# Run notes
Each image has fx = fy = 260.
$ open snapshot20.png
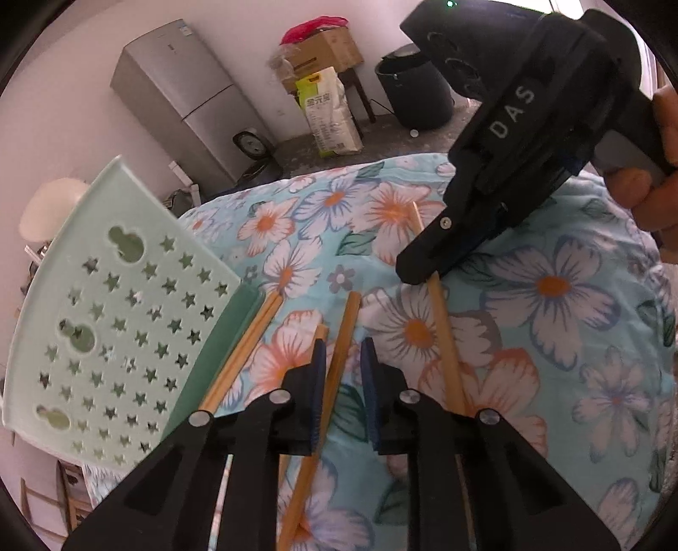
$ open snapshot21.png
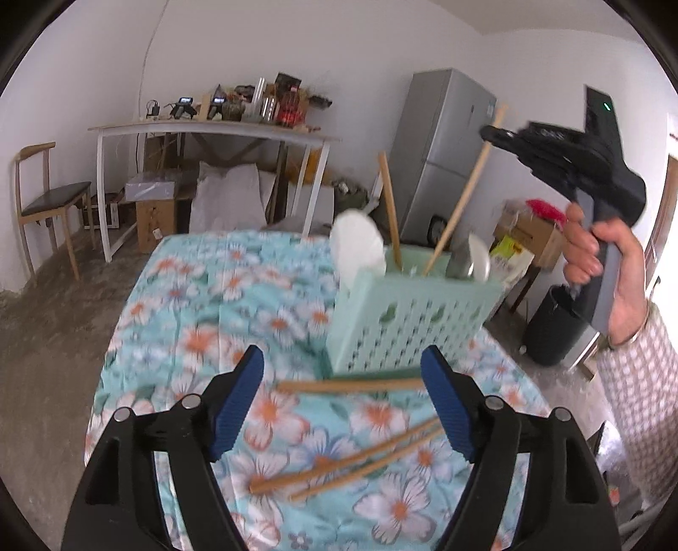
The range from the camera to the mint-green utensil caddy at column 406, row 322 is twenty-four centimetres.
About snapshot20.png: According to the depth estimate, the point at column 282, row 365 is fourteen centimetres from the camera.
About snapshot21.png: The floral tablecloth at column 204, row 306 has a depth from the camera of twenty-nine centimetres.
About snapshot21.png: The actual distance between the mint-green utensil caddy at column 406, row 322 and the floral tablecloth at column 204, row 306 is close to twenty-four centimetres.
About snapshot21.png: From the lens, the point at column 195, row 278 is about thirty-three centimetres away.
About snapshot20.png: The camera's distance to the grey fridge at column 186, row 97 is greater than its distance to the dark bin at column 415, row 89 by thirty centimetres.
